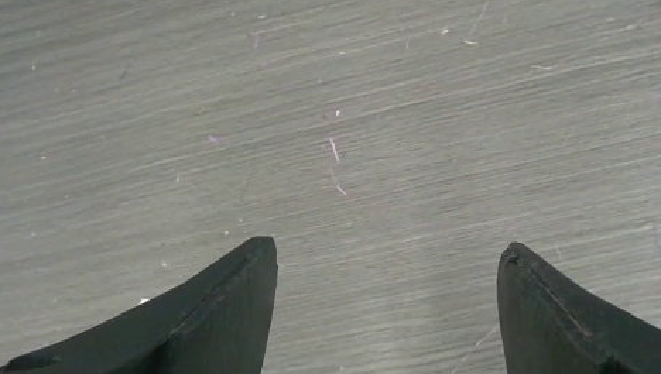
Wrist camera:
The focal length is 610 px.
**Question:** Which one is closer up, the spot at (267, 62) or the spot at (170, 367)?
**Answer:** spot at (170, 367)

**Question:** Report the point-to-point distance between the spot at (284, 144) and the spot at (561, 14). Answer in inches.
**Answer:** 7.7

**Question:** Does the spot at (205, 330) sit beyond the 3 inches mark from the camera? Write 1 for yes and 0 for no.
**Answer:** 1

**Question:** Tell me the distance from the viewpoint to the spot at (561, 14). Answer in inches.
**Answer:** 14.6

**Question:** Work out how far the spot at (284, 144) is from the camera's viewpoint. Answer in inches.
**Answer:** 15.7

**Question:** How far away from the viewer does the spot at (383, 24) sit? Answer in inches.
**Answer:** 15.8

